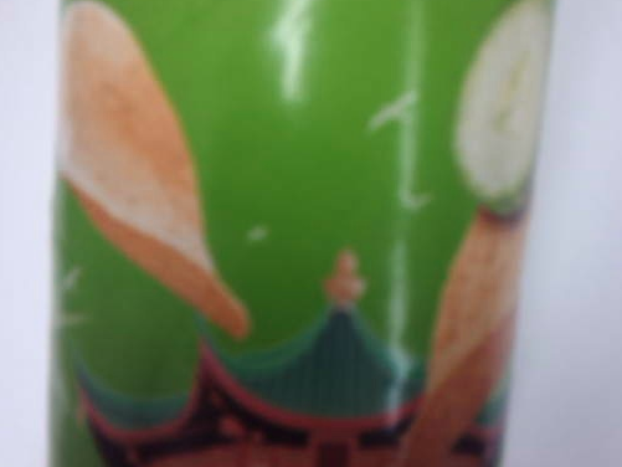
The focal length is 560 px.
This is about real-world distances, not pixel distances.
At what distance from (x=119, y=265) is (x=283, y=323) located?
0.77 inches

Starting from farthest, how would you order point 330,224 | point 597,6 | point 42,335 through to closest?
point 42,335 > point 597,6 > point 330,224

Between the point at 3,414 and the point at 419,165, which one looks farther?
the point at 3,414

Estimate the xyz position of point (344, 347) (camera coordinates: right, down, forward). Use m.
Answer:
(0.004, 0.012, 0.061)

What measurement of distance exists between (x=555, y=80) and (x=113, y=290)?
10.3 cm

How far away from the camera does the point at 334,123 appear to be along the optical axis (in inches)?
2.27

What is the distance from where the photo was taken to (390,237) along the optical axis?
0.060 meters

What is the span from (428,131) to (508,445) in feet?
0.320

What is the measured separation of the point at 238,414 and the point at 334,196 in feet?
0.084

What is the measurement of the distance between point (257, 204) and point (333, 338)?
0.054 ft

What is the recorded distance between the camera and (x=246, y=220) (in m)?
0.059

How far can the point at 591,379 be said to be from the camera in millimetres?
125

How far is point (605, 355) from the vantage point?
0.406ft

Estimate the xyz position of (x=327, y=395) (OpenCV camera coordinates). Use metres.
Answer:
(0.002, 0.018, 0.061)

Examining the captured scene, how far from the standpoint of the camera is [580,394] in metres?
0.125

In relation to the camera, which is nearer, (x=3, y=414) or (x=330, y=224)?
(x=330, y=224)

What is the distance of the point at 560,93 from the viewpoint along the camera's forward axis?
4.80 inches

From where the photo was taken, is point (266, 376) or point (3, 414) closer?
point (266, 376)

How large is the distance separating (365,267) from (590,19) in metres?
0.096

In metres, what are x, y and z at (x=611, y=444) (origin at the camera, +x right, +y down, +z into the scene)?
(0.067, 0.047, 0.125)

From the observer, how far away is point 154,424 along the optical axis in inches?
2.50

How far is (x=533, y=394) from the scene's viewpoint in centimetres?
12.7

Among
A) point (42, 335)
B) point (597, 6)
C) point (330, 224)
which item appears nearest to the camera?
point (330, 224)
